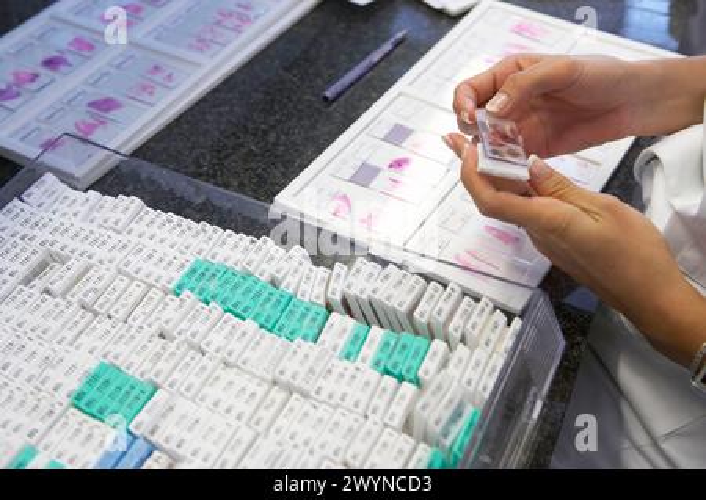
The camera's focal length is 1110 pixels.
<question>What is the distance between the camera and the purple pen at [363, 68]?</question>
<answer>1.32 m.</answer>
